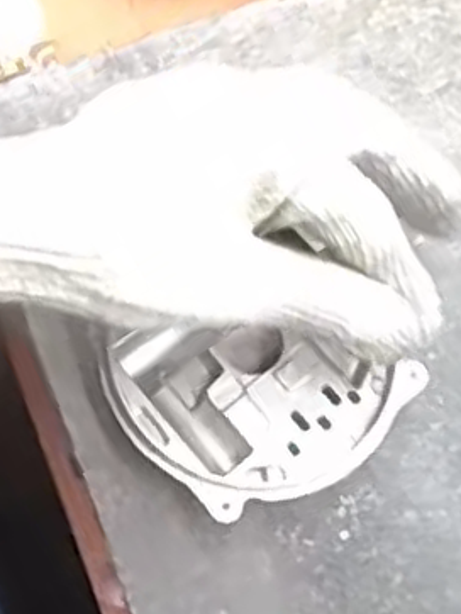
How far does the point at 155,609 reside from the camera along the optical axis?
368 millimetres

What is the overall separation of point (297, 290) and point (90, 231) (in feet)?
0.227

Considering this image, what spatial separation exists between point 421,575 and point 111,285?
161 mm

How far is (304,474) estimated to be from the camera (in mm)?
366

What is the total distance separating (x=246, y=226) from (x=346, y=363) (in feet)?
0.249

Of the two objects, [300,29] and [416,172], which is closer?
[416,172]

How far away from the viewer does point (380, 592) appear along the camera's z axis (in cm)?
37.9

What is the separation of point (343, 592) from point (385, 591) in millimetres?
15

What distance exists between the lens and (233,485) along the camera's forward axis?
36.2 centimetres

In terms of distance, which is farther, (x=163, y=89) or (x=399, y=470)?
(x=399, y=470)

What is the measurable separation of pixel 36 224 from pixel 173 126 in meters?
0.059

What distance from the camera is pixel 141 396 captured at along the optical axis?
37.8 centimetres

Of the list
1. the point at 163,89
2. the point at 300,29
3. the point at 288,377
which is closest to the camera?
the point at 163,89

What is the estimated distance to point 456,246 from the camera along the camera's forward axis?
1.396 feet

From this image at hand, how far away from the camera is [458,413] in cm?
40.3

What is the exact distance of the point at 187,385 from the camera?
387 millimetres

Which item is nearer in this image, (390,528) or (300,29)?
(390,528)

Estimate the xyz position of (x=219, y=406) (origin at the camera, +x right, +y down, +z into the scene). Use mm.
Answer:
(-4, 35, 374)

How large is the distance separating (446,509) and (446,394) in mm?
43

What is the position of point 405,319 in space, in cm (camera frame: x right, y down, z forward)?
(5.6, 0.4, 33.9)

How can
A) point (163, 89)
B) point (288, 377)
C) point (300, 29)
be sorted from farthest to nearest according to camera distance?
point (300, 29)
point (288, 377)
point (163, 89)

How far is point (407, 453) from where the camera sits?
39.6 cm

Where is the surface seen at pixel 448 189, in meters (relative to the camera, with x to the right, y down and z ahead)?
(0.078, -0.043, 0.374)
